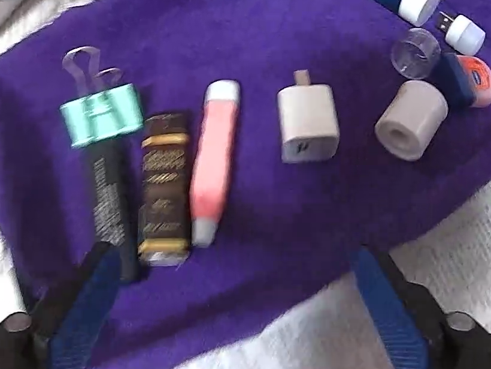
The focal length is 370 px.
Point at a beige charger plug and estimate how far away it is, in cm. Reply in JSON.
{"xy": [308, 123], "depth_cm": 16.8}
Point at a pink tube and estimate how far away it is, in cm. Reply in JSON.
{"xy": [215, 165], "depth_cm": 17.9}
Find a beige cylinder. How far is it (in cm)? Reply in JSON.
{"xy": [411, 120], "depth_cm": 16.4}
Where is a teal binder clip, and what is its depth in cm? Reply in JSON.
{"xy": [104, 117], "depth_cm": 19.7}
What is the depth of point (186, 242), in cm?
16.8
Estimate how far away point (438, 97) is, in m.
0.167
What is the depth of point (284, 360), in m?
0.149
